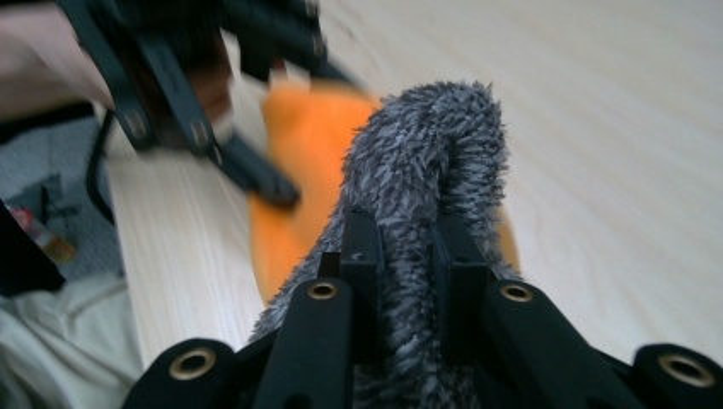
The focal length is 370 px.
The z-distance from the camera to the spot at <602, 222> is 9.1 in.
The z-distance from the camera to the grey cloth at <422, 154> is 3.9 in.
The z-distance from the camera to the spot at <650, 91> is 11.6 in.
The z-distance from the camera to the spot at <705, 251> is 8.4 in.
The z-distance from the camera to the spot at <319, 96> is 6.4 in.
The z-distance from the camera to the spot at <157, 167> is 11.9 in.
